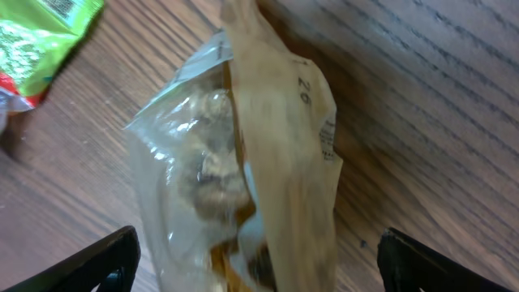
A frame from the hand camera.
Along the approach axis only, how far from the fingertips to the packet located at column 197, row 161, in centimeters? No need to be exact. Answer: Around 2 cm.
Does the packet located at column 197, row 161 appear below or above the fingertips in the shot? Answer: Above.
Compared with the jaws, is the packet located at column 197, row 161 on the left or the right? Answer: Left.
